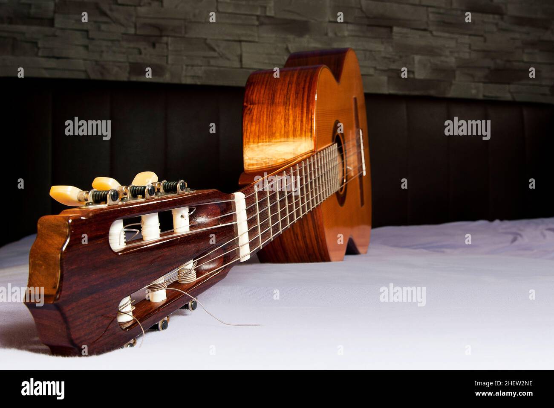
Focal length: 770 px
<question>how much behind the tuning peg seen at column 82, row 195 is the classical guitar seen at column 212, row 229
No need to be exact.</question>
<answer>0.11 meters</answer>
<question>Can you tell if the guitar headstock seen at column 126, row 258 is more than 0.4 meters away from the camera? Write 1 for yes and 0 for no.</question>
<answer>1</answer>
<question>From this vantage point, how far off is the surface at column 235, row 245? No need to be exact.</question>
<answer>0.68 meters</answer>
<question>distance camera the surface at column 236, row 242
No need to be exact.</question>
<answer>0.69 meters</answer>
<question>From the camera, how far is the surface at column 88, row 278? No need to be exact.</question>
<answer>0.52 meters</answer>
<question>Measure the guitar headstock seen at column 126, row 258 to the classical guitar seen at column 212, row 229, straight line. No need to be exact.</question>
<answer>0.11 meters</answer>
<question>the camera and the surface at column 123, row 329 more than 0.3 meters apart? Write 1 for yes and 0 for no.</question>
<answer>1</answer>
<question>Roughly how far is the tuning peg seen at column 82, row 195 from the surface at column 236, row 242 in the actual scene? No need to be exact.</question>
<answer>0.18 meters</answer>
